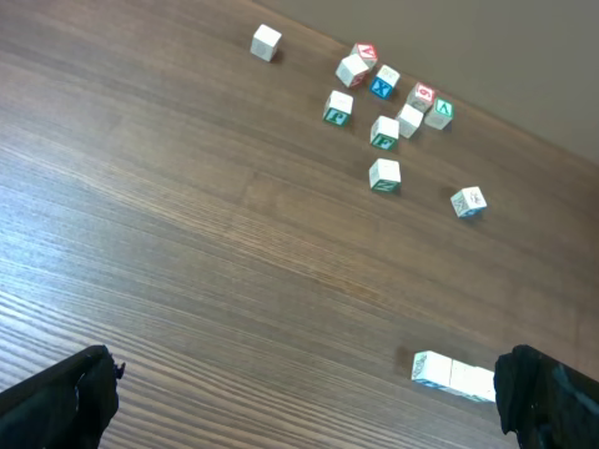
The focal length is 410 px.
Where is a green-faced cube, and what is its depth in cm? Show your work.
Pixel: (338, 107)
Edges: (333, 123), (343, 94)
Size in pixels = √((343 - 333)² + (123 - 94)²) = 31 px
Real size ≈ 4.1 cm
Distance from the camera = focal length · real size / size in pixels = 410 · 4.1 / 31 = 54.2 cm
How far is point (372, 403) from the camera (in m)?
0.425
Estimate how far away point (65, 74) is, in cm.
46.9
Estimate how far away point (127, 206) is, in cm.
42.9
